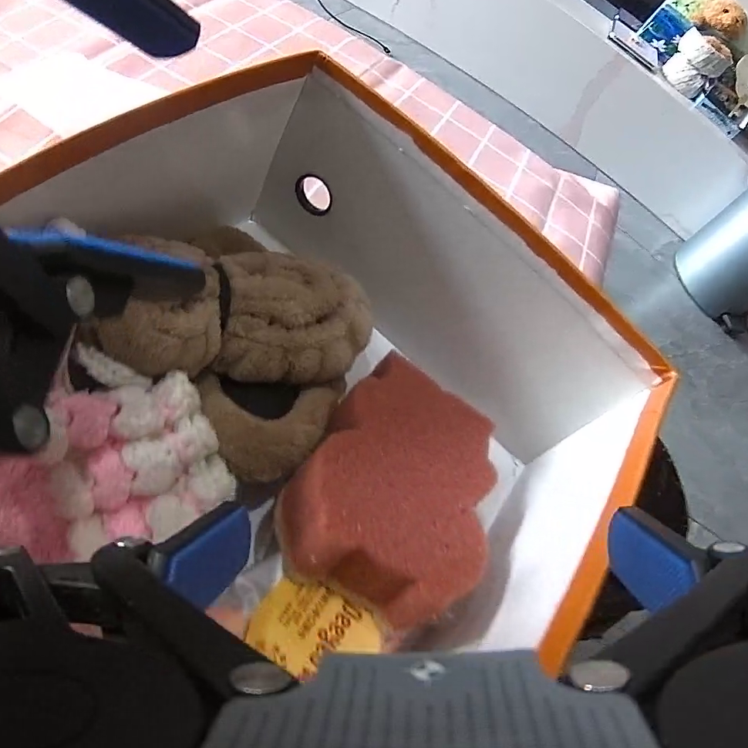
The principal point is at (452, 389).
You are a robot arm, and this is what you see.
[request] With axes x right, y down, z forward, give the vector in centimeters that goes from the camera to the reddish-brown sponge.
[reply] (-1.4, 3.5, 21.2)
